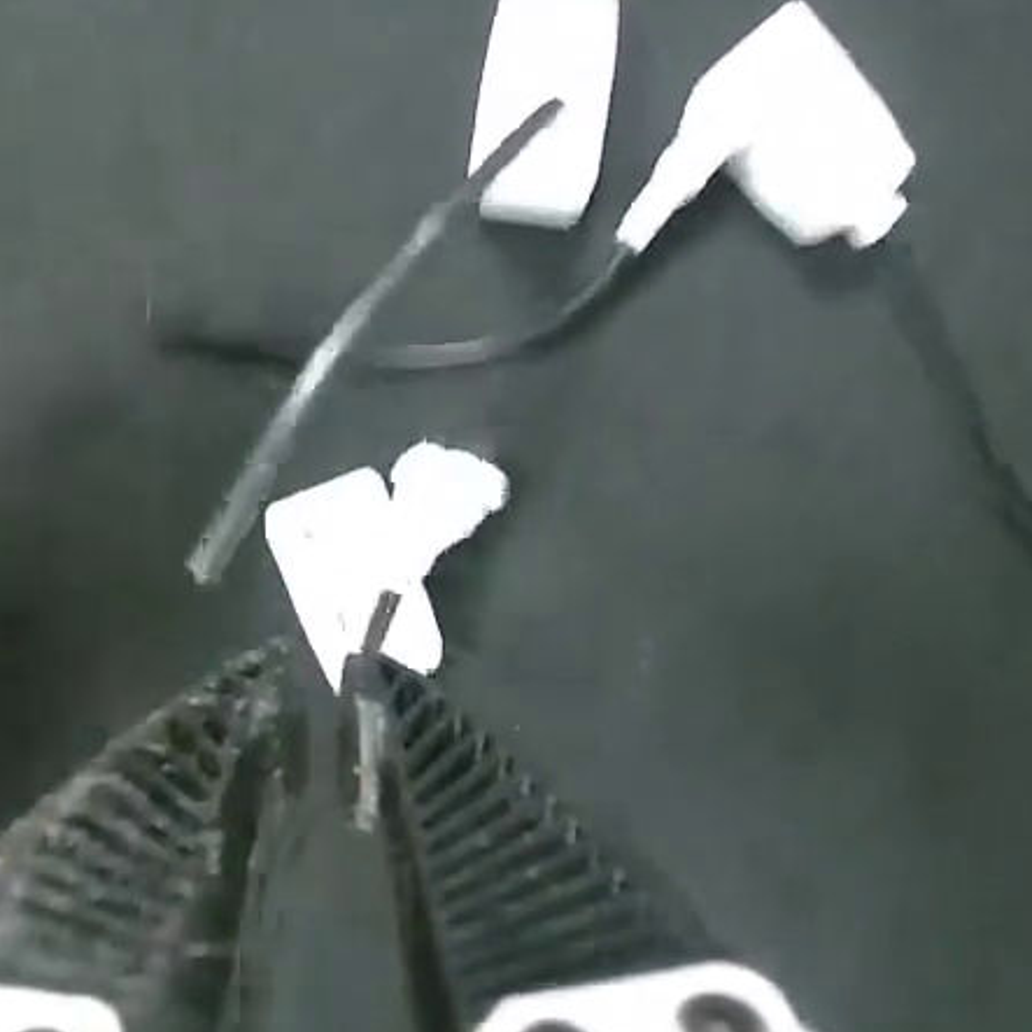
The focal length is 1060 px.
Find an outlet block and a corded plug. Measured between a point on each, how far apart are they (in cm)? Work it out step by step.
Outlet block: at (548, 68), depth ≈ 23.7 cm
Corded plug: at (804, 150), depth ≈ 23.7 cm
Difference in the image plane ≈ 6.0 cm
Depth difference = 23.7 − 23.7 = 0.0 cm
Total distance = √(difference in the image plane² + depth difference²) = √(6.0² + 0.0²) = 6.0 cm
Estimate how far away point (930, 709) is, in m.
0.274
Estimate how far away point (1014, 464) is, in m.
0.267
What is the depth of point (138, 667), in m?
0.267
